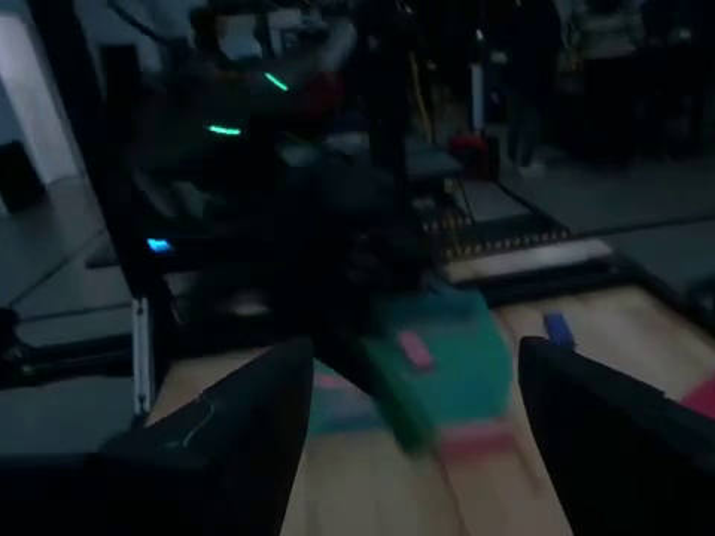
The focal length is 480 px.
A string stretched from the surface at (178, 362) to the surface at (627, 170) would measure 4.200 m.
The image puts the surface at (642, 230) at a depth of 2.911 m.
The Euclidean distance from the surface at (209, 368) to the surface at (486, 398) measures 0.386 m.
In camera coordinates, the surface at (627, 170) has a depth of 3.941 m.
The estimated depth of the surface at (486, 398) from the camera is 0.540 m.
